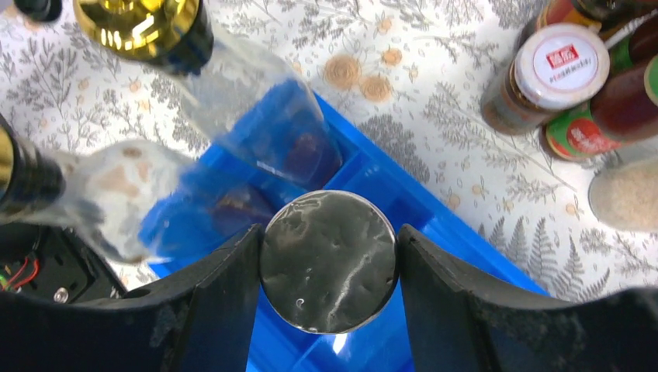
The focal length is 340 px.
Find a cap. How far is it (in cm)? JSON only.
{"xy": [562, 60], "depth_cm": 24.2}
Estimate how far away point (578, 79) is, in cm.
23.9
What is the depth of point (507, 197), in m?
0.328
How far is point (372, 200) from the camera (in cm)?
33.6
